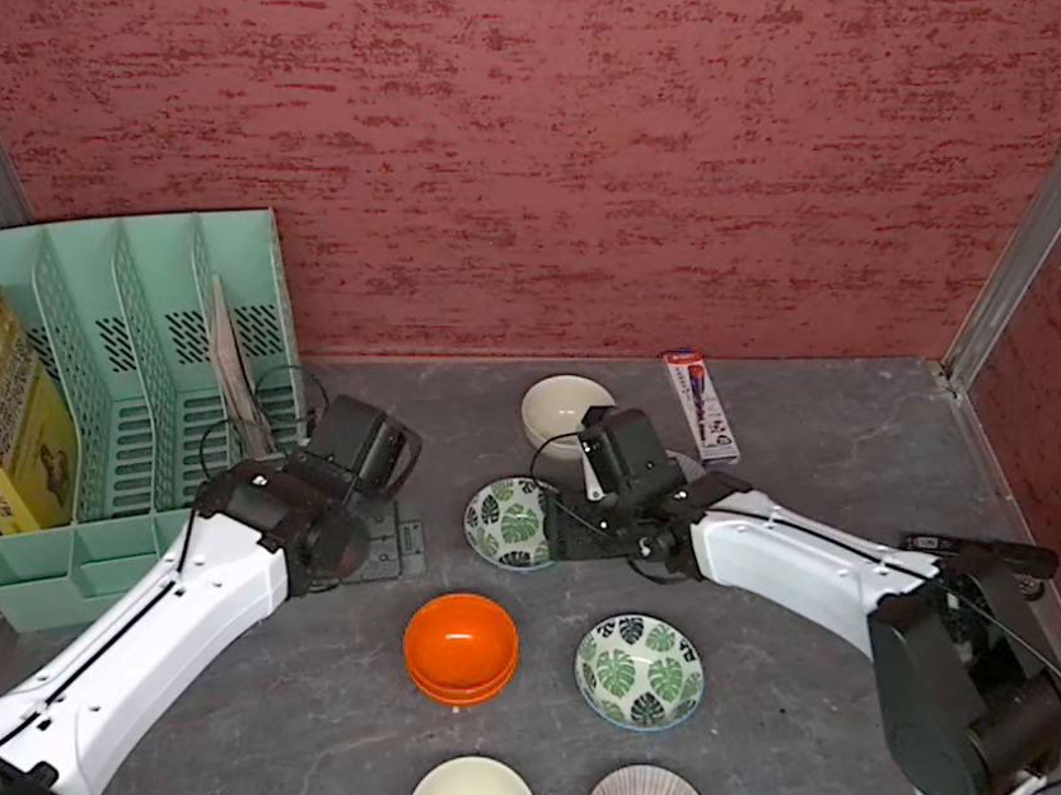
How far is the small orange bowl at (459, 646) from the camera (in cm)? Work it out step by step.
Actual size ≈ 11.2 cm
Edge pixels: (403, 646), (515, 646)
Apparent size = 515 − 403 = 112 px
Focal length ≈ 920 px
Depth = focal length × actual size ÷ apparent size = 920 × 11.2 ÷ 112 = 92.0 cm
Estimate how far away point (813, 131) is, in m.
1.005
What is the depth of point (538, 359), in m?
1.256
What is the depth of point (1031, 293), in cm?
113.2
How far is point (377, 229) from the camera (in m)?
1.106
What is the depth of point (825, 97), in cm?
97.1
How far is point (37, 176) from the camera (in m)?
1.049
